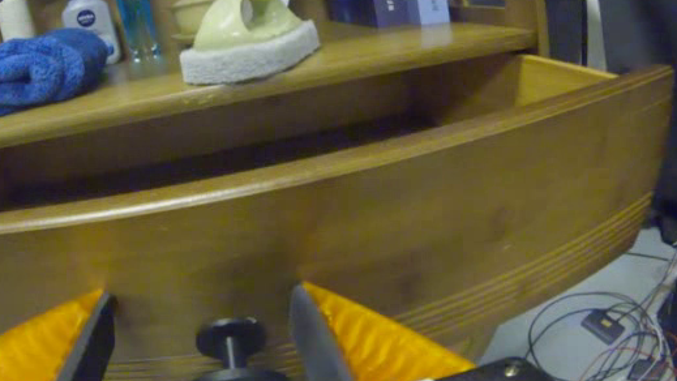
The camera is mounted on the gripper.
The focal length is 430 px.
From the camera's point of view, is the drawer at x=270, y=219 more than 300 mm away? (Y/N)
N.
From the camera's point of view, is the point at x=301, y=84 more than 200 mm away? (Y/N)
Y.
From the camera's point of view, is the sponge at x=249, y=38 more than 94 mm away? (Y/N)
Y.
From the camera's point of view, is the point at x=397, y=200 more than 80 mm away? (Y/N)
Y.
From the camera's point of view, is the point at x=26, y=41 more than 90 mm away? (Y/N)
Y.
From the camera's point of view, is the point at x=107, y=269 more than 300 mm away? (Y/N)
N.
